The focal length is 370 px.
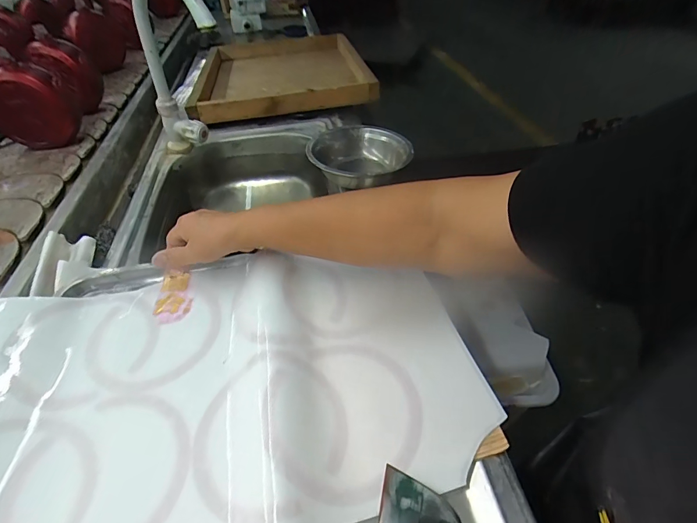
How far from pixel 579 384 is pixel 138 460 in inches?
46.62

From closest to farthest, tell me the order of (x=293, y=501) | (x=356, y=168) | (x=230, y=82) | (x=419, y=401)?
(x=293, y=501), (x=419, y=401), (x=356, y=168), (x=230, y=82)

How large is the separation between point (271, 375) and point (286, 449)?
0.066m

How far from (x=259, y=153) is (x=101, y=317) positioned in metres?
0.487

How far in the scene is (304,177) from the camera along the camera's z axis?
0.844 metres

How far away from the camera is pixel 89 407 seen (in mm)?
352

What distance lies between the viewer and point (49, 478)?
311mm

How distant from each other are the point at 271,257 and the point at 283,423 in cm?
20.4

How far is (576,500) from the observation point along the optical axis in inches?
15.30

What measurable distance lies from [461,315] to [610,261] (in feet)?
1.716

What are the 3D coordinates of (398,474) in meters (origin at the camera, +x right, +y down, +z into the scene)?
(0.040, 0.170, 0.297)

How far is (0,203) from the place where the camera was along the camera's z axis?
577mm

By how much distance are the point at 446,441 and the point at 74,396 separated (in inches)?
13.83

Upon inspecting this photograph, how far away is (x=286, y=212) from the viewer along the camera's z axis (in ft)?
1.274

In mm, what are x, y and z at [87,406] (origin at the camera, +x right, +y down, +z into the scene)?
(-247, 137, 354)

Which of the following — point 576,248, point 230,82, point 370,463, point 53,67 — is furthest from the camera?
point 230,82

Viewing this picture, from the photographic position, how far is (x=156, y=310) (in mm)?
437

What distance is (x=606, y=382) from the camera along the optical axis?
108.7 cm

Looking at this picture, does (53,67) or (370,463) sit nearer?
(370,463)

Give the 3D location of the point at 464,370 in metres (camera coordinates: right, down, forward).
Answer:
(0.109, 0.103, 0.352)

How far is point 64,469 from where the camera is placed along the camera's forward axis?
31.6cm

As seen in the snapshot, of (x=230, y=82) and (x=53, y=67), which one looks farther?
(x=230, y=82)

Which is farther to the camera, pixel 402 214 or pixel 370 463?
pixel 402 214
